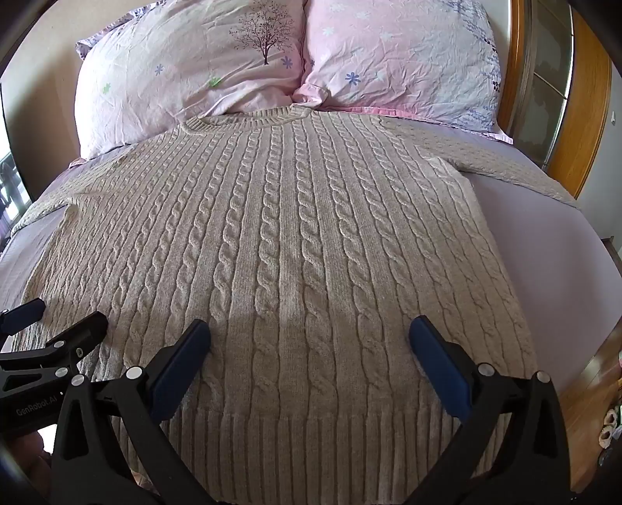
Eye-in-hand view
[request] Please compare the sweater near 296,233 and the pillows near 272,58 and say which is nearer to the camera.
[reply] That's the sweater.
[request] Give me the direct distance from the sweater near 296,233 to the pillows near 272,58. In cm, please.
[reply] Around 36.2 centimetres.
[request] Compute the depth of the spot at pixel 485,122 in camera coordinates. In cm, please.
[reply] The depth is 35.1 centimetres.
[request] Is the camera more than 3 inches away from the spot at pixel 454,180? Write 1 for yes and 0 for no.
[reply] 1
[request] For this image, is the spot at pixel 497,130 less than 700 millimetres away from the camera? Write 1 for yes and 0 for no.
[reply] 1
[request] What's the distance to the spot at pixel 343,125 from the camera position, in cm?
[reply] I'd estimate 30.3 centimetres.
